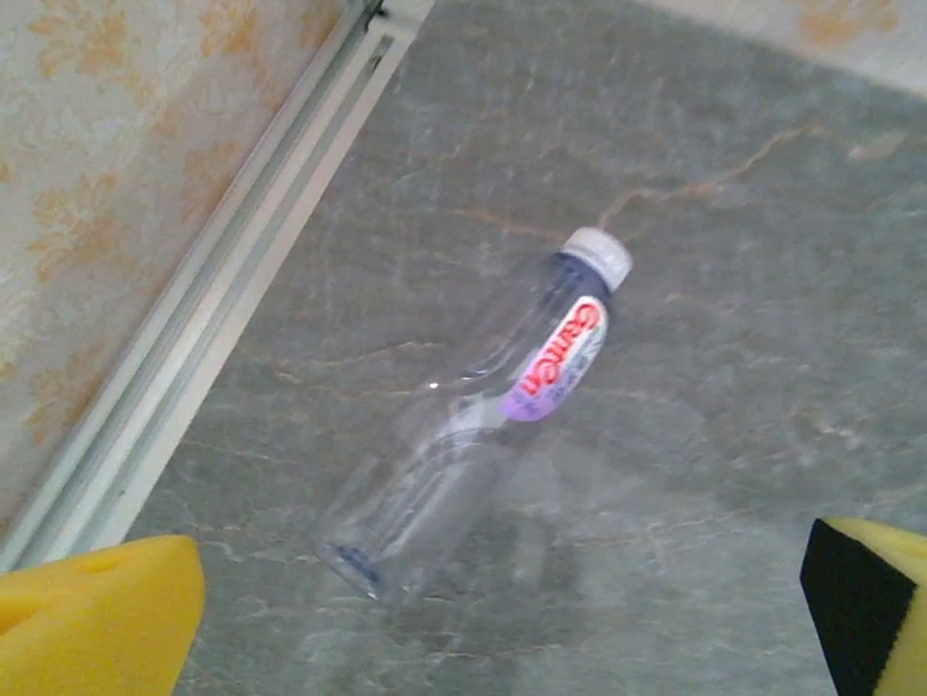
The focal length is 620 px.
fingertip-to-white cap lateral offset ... Right by 0.043 m.
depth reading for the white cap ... 0.279 m.
